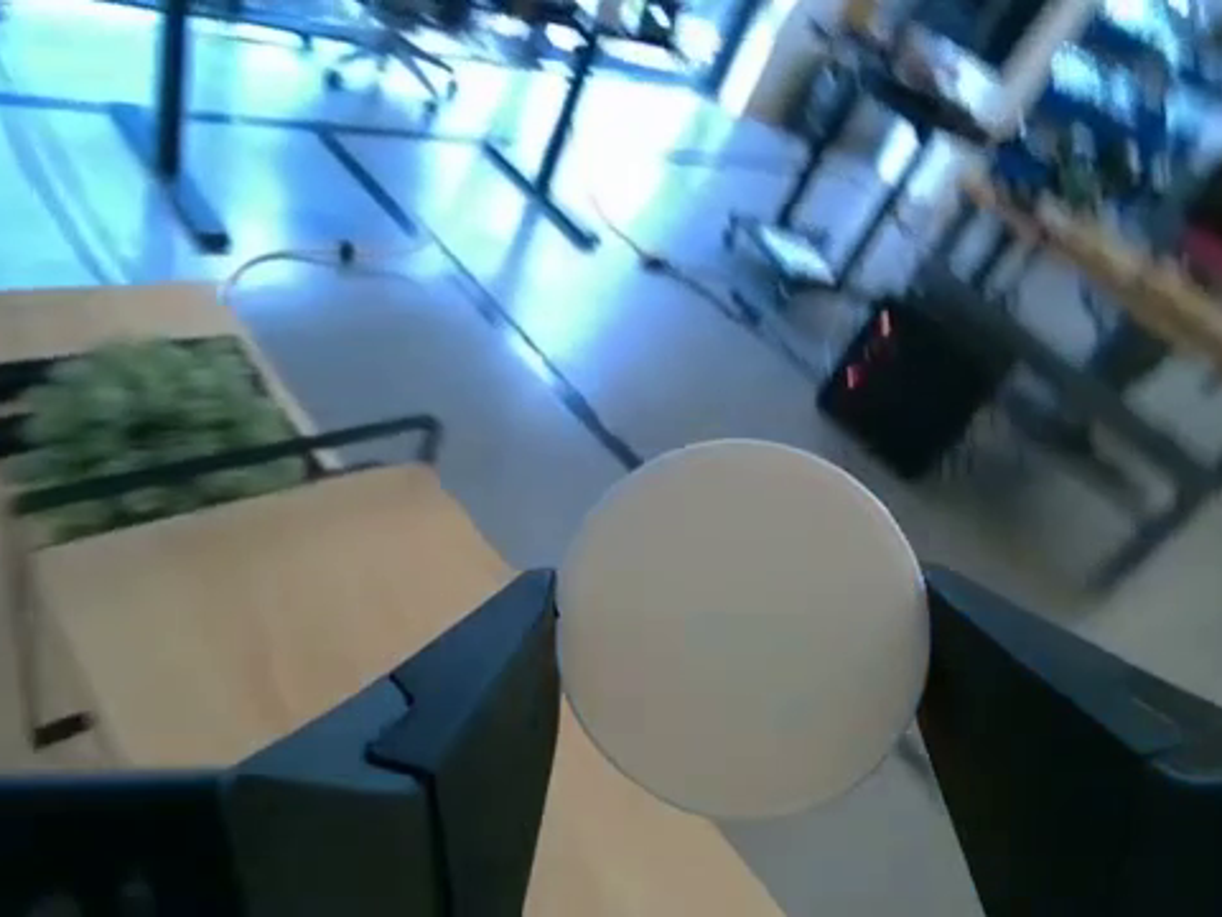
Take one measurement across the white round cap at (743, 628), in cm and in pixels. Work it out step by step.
Actual size ≈ 4.3 cm
Endpoints: (743, 441), (743, 816)
Size in pixels = 816 - 441 = 375 px
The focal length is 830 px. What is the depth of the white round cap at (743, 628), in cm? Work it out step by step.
Depth = focal length × actual size / size in pixels = 830 × 4.3 / 375 = 9.5 cm
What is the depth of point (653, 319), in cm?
290.6
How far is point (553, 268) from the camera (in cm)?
289.3
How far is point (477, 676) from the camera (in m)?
0.074
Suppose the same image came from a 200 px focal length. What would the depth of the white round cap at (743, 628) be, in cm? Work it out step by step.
Depth = focal length × actual size / size in pixels = 200 × 4.3 / 375 = 2.3 cm
